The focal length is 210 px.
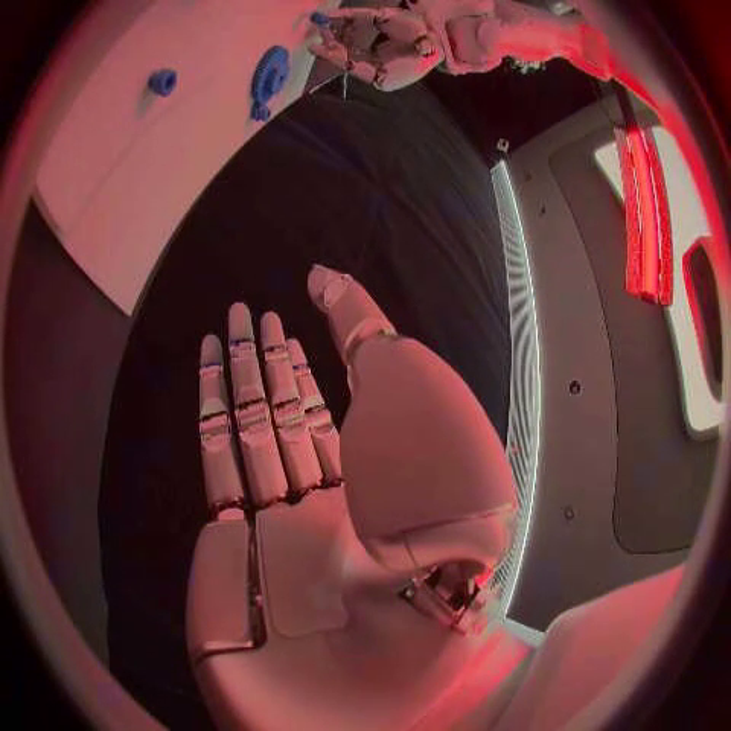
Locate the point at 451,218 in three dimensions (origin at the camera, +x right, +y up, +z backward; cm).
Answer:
(57.9, 74.0, -109.1)

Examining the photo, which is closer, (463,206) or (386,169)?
(386,169)

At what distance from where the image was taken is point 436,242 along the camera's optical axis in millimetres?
968

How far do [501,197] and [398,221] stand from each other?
1.987 meters

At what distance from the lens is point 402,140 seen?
91.2 cm

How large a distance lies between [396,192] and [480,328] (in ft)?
2.700

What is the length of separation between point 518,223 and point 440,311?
1.682 metres

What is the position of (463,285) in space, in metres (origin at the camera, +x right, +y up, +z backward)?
(0.616, 0.378, -1.089)

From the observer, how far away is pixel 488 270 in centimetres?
132.8

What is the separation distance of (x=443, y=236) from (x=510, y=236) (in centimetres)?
130.0

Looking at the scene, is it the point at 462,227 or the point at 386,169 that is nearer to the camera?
the point at 386,169

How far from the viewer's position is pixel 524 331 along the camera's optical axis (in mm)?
1387

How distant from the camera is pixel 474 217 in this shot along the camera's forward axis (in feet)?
4.289

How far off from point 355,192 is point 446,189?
83.3 cm

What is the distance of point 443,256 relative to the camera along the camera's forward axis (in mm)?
996

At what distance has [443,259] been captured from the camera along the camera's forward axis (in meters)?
0.995

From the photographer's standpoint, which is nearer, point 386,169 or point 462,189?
point 386,169

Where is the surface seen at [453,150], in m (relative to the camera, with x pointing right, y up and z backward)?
(0.814, 1.501, -1.300)

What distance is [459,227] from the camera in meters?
1.134

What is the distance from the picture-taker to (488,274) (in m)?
1.317

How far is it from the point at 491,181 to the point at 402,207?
6.706 ft
